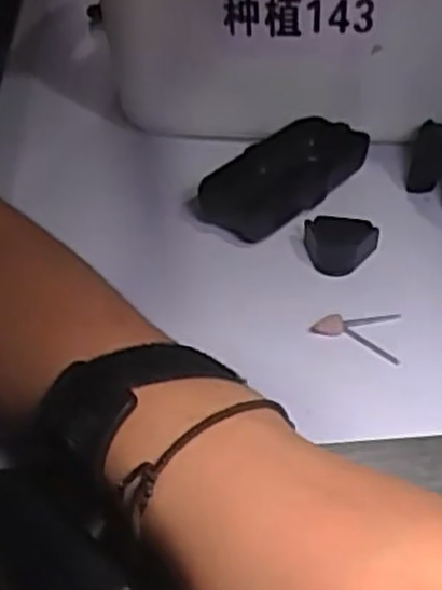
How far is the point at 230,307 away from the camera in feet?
1.370

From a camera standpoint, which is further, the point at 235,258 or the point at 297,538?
the point at 235,258

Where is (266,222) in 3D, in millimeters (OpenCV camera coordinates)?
(25, -40, 451)

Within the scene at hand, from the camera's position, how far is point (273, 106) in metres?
0.509

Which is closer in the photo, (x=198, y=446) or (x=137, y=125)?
(x=198, y=446)

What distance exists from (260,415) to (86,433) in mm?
56

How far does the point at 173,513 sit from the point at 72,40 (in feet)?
1.802

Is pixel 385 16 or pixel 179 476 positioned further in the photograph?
pixel 385 16

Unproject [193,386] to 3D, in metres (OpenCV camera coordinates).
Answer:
(-0.009, 0.030, 0.265)

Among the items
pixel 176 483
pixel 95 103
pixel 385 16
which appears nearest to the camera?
pixel 176 483

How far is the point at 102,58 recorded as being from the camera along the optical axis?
663mm

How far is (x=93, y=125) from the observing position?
0.575 meters

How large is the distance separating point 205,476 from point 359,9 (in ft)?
1.044

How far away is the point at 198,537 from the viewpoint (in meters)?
0.219

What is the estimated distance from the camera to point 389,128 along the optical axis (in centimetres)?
50.7

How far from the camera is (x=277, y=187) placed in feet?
1.598

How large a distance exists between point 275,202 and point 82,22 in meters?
0.321

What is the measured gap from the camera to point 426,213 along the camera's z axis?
1.549 ft

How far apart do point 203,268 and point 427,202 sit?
0.140 meters

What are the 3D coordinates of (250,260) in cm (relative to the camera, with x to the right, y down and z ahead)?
(1.6, -1.8, 44.1)

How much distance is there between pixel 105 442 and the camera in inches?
9.96

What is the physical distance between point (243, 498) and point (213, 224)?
26.0 centimetres

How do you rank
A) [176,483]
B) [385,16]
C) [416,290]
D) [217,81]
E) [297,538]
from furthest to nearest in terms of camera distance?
[217,81] → [385,16] → [416,290] → [176,483] → [297,538]
